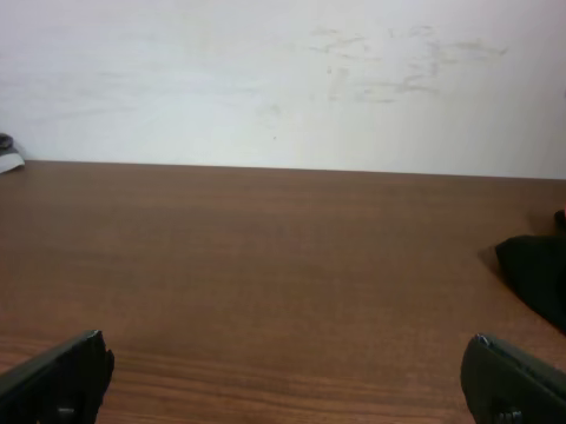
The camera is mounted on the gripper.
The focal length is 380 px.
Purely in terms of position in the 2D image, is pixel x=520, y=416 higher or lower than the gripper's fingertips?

lower

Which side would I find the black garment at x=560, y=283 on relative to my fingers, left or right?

right

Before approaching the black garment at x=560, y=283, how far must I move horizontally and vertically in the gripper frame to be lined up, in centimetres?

right by 24.8 cm / down by 13.2 cm

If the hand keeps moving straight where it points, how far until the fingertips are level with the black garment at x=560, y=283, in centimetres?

21.6 cm

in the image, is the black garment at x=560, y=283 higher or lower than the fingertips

higher

